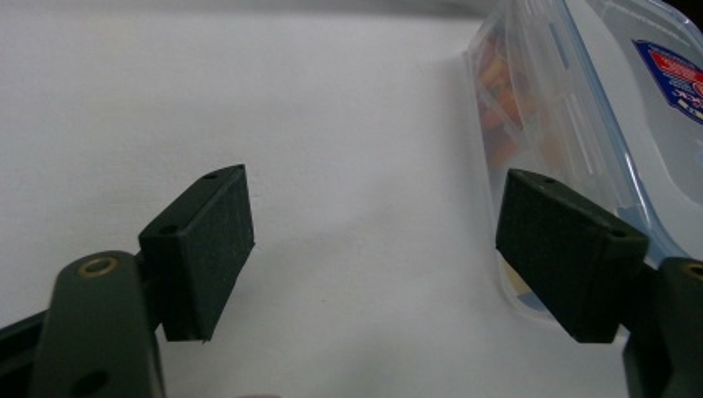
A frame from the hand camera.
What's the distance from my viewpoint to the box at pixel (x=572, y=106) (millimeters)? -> 132 mm
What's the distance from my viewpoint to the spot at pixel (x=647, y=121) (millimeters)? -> 129 mm
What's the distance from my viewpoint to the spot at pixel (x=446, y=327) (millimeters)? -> 134 mm
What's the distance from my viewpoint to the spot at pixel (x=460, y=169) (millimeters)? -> 182 mm
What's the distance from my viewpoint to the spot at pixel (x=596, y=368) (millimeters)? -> 150 mm
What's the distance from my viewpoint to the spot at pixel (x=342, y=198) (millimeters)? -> 146 mm
